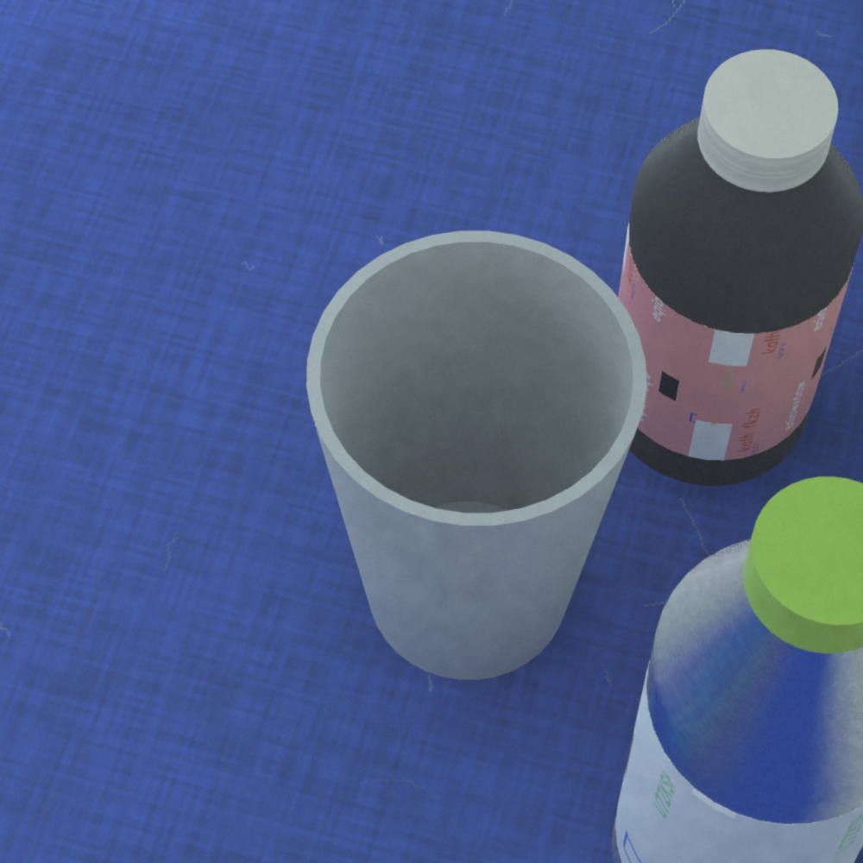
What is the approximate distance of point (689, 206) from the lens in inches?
21.22

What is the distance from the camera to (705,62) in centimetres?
69.3

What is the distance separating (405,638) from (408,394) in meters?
0.06

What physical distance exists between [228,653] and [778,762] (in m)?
0.19

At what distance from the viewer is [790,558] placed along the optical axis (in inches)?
16.74

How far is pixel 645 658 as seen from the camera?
0.60m

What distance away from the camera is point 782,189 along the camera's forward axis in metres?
0.53

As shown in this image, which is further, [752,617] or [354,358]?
[354,358]

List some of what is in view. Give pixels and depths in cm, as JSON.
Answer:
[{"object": "cup", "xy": [474, 427], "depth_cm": 59.0}]

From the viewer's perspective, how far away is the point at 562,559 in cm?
53.4

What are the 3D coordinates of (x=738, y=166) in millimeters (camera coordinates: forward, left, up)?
(520, -68, 59)

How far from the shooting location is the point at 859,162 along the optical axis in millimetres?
676

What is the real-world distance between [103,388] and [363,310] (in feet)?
0.43

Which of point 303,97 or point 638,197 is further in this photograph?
point 303,97

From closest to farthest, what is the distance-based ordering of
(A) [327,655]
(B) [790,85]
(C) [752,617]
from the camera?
(C) [752,617]
(B) [790,85]
(A) [327,655]

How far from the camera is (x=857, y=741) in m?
0.45

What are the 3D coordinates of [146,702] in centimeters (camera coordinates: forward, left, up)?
(59.6, 7.3, -6.9)

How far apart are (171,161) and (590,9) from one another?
135 millimetres
